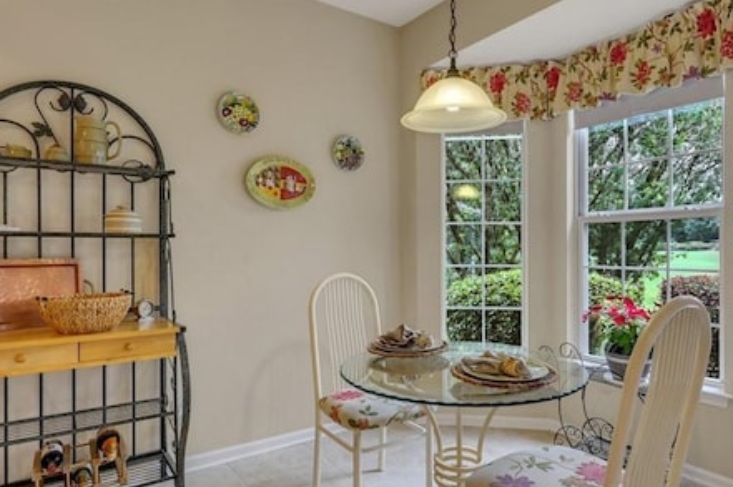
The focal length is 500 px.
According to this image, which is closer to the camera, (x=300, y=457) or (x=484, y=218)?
(x=300, y=457)

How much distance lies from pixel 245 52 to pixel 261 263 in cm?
118

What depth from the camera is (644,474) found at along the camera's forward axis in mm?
1238

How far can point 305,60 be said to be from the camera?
3.05 metres

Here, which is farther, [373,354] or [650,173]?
[650,173]

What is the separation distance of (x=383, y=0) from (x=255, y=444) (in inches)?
107

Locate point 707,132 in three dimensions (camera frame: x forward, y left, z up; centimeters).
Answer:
(246, -175, 57)

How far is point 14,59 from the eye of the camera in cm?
229

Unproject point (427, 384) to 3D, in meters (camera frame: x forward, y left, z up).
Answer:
(1.62, -0.21, -0.46)

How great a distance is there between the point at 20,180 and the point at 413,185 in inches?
83.3

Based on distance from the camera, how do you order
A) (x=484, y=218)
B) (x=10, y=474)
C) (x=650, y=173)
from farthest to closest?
1. (x=484, y=218)
2. (x=650, y=173)
3. (x=10, y=474)

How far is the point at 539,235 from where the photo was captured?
10.2ft

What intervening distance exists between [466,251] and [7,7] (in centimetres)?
269

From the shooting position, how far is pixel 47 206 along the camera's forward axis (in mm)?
2351

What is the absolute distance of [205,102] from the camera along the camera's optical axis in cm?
272

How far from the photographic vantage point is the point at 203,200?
8.90ft

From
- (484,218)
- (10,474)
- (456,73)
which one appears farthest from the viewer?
(484,218)

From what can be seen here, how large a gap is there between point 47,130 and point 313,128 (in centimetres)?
134

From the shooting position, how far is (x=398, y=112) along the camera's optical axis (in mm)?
3442

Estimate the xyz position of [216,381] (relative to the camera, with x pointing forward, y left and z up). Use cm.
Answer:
(276, 80, -75)

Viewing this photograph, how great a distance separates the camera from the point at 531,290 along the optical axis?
3.13m

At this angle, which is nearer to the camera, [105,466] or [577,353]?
[105,466]

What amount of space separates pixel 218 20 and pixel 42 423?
213 cm
